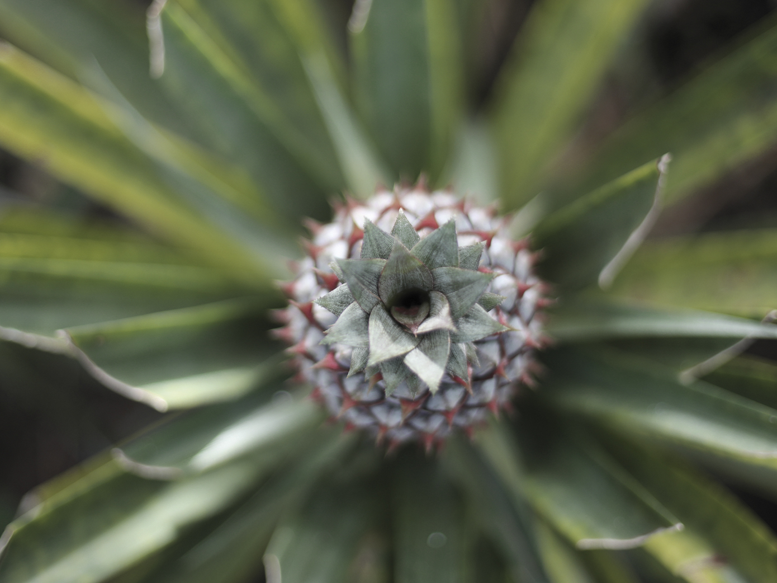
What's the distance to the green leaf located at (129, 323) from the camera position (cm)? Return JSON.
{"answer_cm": 30.6}
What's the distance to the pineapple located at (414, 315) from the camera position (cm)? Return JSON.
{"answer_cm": 27.4}
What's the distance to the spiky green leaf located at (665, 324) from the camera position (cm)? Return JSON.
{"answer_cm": 28.8}
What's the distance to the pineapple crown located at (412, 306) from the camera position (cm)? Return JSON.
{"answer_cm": 27.9}
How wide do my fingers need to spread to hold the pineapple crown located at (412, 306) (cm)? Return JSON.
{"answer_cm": 5.9}
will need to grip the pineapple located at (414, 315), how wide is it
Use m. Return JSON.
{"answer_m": 0.091}
